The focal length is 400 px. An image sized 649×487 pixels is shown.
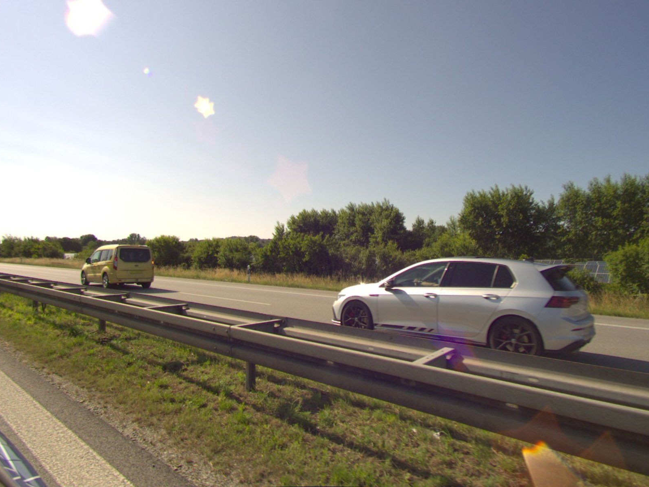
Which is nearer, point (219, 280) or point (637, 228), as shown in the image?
point (219, 280)

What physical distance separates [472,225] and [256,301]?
67.9m

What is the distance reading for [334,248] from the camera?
1268 inches

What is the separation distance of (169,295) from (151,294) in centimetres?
86

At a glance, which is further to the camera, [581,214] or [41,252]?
[41,252]

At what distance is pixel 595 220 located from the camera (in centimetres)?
6124

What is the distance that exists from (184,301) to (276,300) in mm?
3010

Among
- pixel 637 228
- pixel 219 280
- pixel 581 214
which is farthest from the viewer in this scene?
pixel 581 214

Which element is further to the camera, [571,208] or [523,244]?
[523,244]

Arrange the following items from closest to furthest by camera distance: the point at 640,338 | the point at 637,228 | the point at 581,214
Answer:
the point at 640,338 < the point at 637,228 < the point at 581,214

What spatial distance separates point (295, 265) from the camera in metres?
34.1

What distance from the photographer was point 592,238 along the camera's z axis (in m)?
62.0

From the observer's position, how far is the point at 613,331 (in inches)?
187

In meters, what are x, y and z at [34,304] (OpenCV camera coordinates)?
(-7.81, 1.61, 10.79)

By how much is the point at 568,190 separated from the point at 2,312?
75.1 meters

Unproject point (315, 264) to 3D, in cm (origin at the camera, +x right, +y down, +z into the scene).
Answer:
(-78, 164, 3282)

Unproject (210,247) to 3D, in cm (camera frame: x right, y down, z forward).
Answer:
(-1236, 46, 4343)

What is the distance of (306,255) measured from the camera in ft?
108

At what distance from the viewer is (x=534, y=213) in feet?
249

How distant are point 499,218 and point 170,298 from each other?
69.6 meters

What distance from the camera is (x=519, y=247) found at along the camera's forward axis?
7201cm

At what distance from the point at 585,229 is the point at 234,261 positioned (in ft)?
181

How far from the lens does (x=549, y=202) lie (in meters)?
72.2
